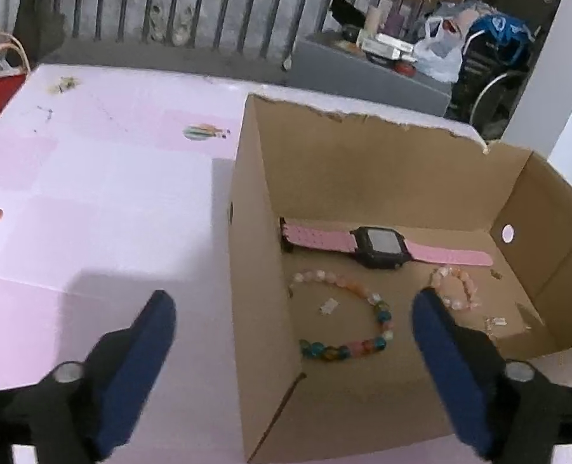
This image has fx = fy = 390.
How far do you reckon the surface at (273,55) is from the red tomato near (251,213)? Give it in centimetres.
I can't spot any red tomato.
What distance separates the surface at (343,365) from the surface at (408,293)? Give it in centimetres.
Approximately 9.8 cm.
